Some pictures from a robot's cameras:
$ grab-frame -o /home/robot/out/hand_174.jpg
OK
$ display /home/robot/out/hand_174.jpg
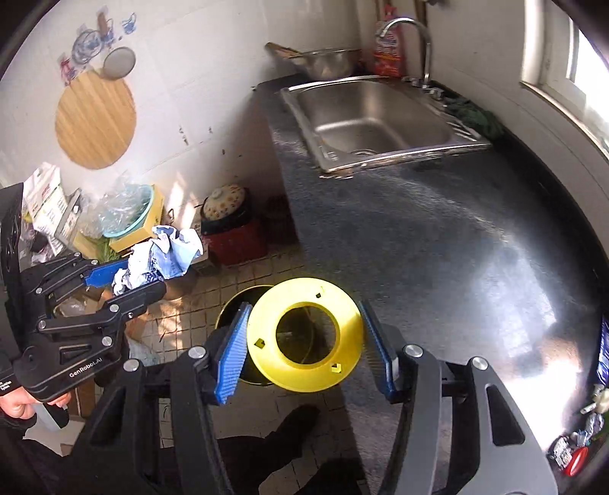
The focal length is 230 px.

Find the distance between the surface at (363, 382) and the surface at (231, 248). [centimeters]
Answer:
100.1 cm
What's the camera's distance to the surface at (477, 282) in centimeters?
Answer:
22.2 cm
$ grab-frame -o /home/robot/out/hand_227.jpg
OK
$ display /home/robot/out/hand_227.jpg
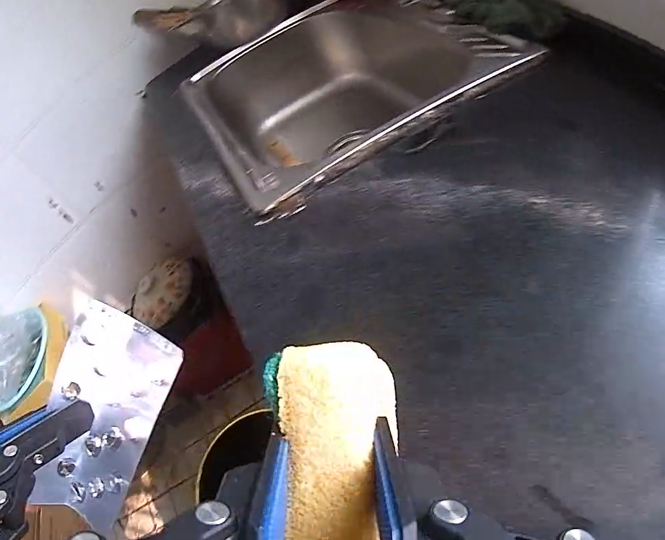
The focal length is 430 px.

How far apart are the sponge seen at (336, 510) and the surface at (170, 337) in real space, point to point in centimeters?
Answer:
103.1 cm
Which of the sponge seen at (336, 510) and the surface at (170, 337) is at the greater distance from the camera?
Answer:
The surface at (170, 337)
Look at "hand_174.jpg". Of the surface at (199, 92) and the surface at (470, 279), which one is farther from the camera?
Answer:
The surface at (199, 92)
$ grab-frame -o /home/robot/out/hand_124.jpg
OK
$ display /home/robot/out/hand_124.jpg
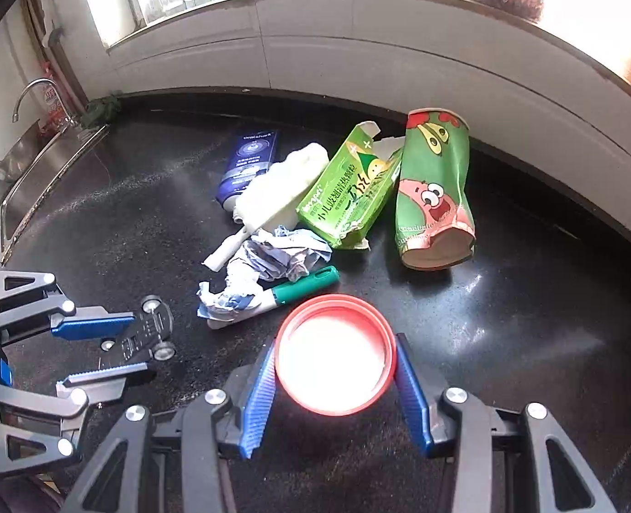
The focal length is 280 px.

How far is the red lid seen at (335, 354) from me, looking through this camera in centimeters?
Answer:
11.1 cm
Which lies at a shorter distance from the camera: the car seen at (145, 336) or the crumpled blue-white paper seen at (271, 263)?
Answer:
The car
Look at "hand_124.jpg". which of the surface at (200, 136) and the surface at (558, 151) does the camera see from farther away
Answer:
The surface at (200, 136)
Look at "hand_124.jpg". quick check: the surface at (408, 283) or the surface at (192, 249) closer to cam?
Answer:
The surface at (408, 283)
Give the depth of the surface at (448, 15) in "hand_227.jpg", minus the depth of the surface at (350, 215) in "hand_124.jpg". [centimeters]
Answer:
29.9 cm
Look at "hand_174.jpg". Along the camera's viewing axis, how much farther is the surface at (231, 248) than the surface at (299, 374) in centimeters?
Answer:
99.7 cm
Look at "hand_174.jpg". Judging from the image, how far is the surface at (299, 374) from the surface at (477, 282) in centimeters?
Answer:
24.1 cm
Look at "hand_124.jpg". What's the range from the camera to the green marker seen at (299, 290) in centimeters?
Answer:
18.8 cm
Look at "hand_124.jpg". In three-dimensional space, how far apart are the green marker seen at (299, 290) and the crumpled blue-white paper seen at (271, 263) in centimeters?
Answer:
2.7 cm
